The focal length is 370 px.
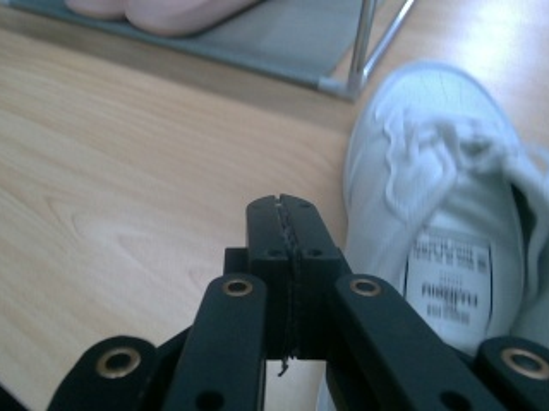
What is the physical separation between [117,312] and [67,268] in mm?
49

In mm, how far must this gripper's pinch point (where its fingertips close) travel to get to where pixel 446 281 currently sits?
90

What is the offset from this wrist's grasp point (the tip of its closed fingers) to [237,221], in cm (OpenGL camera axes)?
(-2.5, -0.5, -13.8)

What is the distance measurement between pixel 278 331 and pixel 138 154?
246 millimetres

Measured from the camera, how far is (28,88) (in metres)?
0.346

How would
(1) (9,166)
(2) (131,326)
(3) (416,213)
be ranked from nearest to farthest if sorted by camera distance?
(3) (416,213) → (2) (131,326) → (1) (9,166)

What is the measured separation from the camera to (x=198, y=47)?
0.371 metres

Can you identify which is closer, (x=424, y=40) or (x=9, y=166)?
(x=9, y=166)

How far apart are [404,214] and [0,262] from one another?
0.247 metres

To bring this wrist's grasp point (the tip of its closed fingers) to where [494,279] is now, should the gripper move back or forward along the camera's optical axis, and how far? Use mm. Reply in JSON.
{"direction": "forward", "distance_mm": 49}

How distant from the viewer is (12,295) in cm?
21.8

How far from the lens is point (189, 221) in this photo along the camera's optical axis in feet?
0.822

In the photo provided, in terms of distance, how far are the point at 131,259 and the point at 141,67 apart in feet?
0.714

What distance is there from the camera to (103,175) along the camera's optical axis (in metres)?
0.276

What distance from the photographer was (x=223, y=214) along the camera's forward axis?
9.98 inches

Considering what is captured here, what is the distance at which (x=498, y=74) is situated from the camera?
342 mm

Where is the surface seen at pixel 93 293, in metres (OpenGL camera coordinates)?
(-0.110, -0.054, -0.219)

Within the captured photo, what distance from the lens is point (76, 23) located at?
1.368 ft

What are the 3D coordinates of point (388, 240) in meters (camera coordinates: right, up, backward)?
(0.050, -0.016, -0.169)

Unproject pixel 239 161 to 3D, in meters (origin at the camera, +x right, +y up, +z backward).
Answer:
(-0.027, 0.033, -0.283)

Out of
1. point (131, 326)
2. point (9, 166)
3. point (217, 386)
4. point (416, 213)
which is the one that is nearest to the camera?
point (217, 386)

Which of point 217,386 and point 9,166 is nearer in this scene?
point 217,386

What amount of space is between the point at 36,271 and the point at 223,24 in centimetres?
31.1

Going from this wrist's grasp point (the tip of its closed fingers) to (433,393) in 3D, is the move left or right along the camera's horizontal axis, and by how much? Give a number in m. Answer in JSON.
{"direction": "right", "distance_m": 0.020}

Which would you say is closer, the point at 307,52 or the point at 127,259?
the point at 127,259

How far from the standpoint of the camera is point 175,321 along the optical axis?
0.686ft

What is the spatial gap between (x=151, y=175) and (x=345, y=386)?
23.9 centimetres
